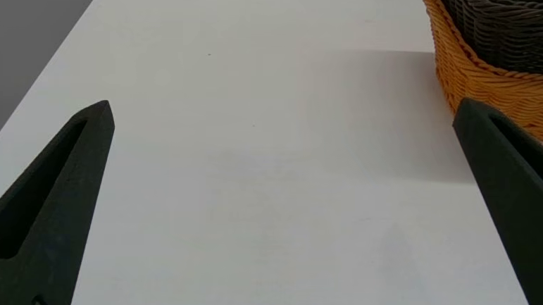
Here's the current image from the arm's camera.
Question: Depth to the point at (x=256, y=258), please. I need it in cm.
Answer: Roughly 32.5 centimetres.

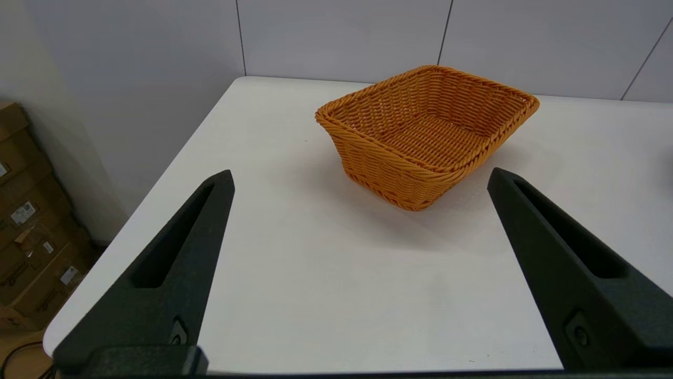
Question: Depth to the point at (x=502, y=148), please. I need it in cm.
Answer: Roughly 54.6 centimetres.

